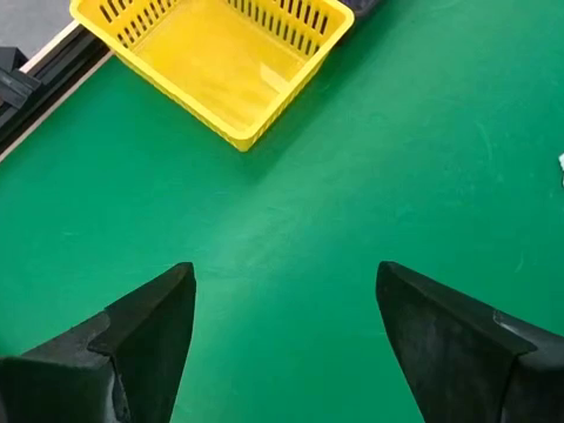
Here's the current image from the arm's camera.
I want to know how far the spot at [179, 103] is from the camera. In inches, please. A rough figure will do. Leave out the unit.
11

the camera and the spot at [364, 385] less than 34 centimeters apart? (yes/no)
Yes

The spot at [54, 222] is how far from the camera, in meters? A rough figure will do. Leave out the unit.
0.25

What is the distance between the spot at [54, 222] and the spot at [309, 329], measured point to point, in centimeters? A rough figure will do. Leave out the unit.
18

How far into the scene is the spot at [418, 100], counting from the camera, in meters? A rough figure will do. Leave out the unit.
0.29

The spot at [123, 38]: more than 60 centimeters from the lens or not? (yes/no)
No

